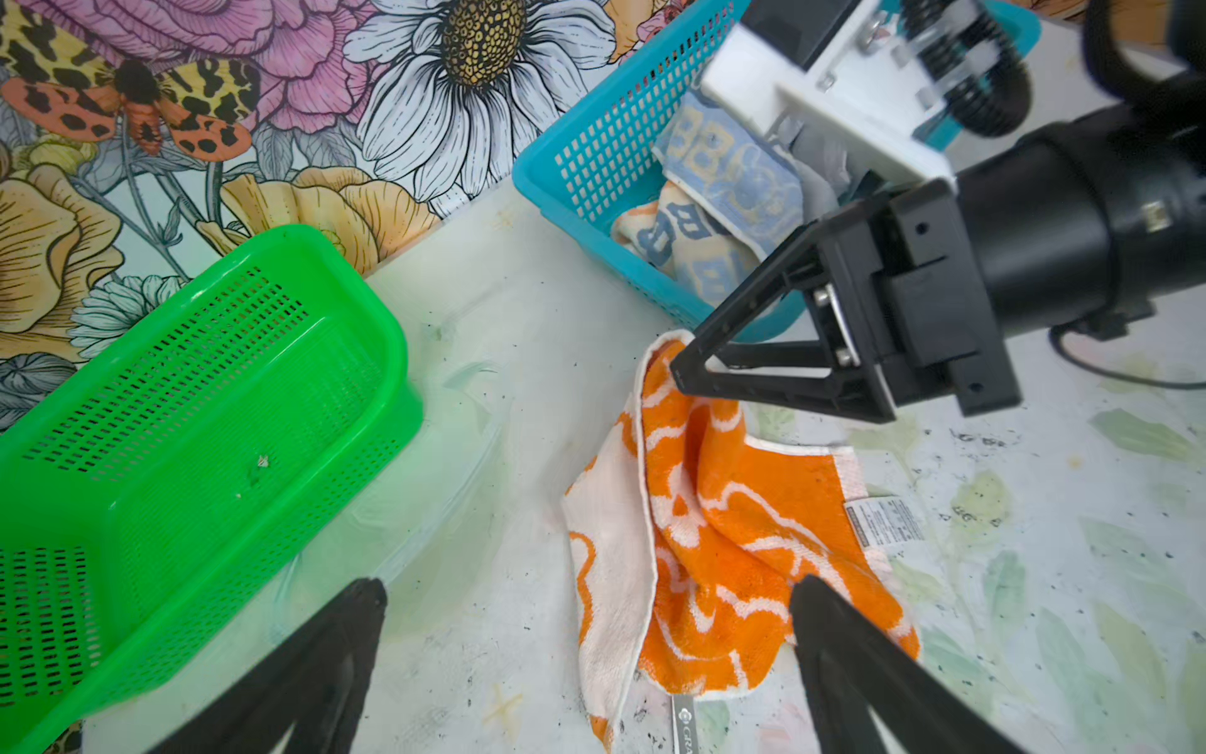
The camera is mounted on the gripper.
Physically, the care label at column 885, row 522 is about 4.4 cm in length.
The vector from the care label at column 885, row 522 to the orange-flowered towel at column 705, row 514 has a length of 14.3 cm.
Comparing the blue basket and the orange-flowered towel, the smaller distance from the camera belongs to the orange-flowered towel.
